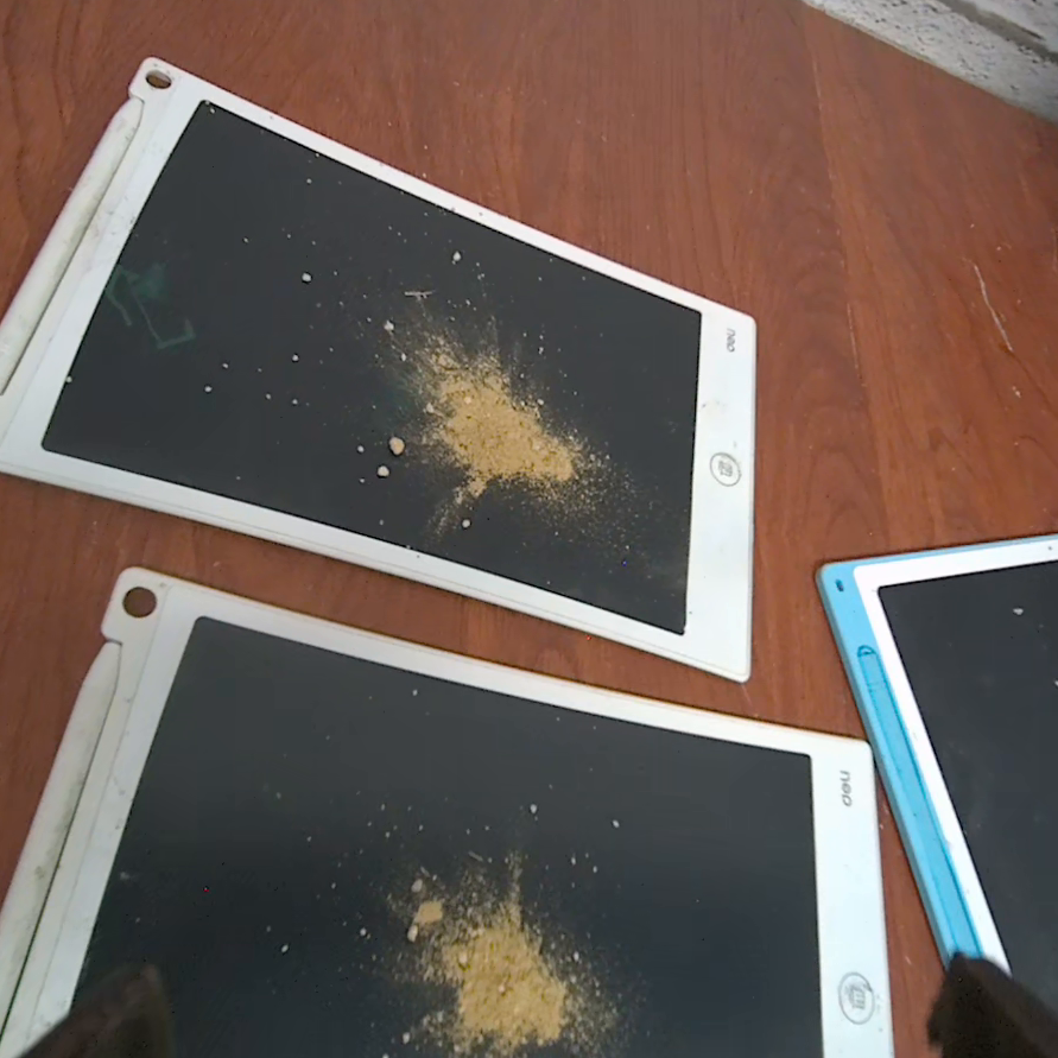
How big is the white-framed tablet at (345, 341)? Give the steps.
Actual size: about 25.2 cm
Endpoints: (38, 255), (753, 455)
Size in pixels = sqrt((753 - 38)^2 + (455 - 255)^2) = 742 px
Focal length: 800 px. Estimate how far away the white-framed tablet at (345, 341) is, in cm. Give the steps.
Distance from the camera = focal length * actual size / size in pixels = 800 * 25.2 / 742 = 27.2 cm
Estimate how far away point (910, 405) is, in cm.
37.0
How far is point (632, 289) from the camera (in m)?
0.33
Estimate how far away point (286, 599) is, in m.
0.23
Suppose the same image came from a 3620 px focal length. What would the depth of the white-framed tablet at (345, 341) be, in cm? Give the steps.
Distance from the camera = focal length * actual size / size in pixels = 3620 * 25.2 / 742 = 122.9 cm
